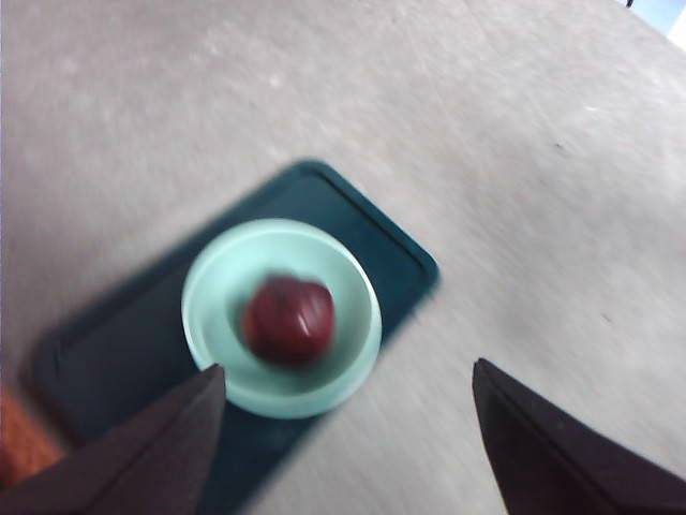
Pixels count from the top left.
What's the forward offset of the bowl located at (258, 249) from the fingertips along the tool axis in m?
approx. 0.213 m
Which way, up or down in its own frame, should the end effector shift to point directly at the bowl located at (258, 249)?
down
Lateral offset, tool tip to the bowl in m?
left 0.065 m
